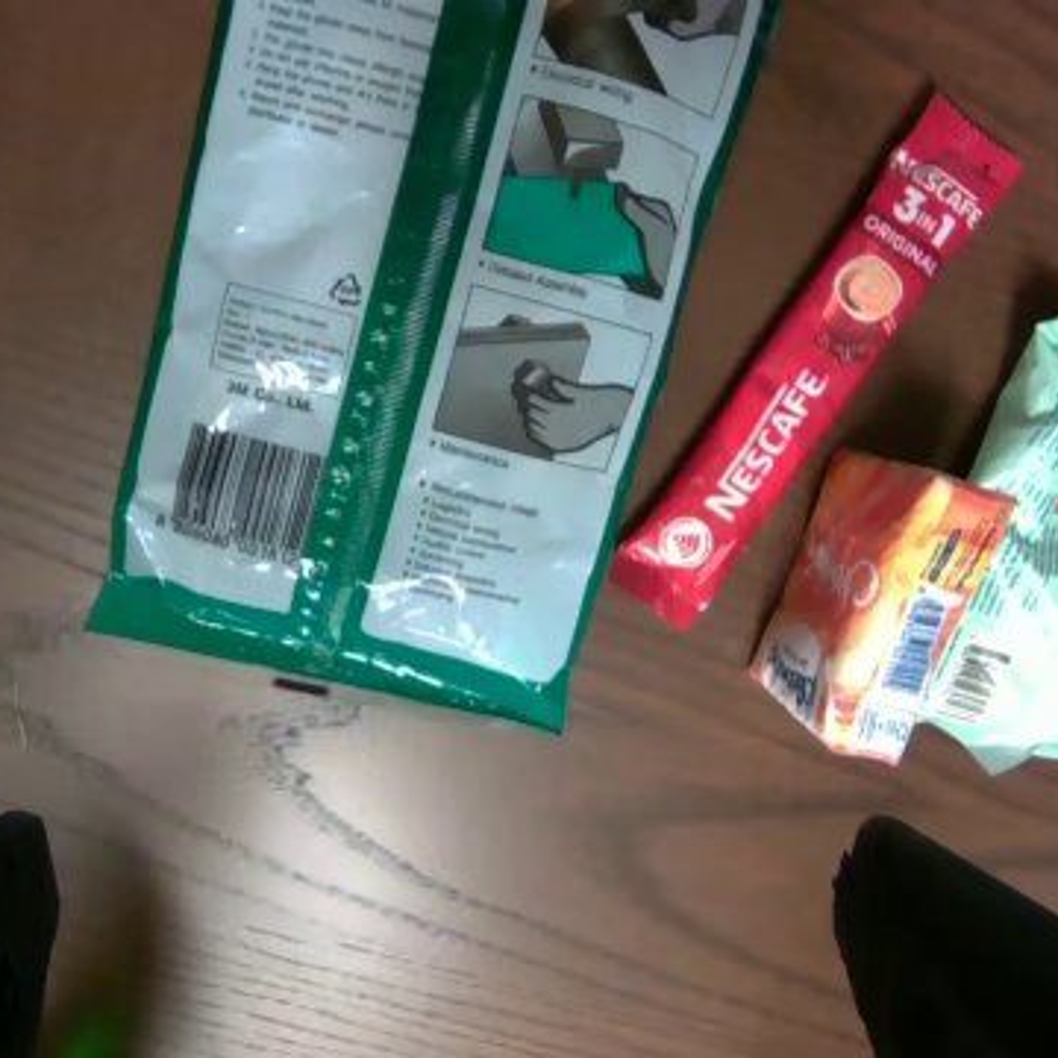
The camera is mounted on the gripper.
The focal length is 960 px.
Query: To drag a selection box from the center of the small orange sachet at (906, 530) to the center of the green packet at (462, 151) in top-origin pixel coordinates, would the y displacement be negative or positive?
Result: Negative
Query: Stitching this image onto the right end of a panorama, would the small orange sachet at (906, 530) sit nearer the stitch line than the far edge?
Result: No
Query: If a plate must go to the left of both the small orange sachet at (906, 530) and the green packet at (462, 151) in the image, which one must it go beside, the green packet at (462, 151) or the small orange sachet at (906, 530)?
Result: The green packet
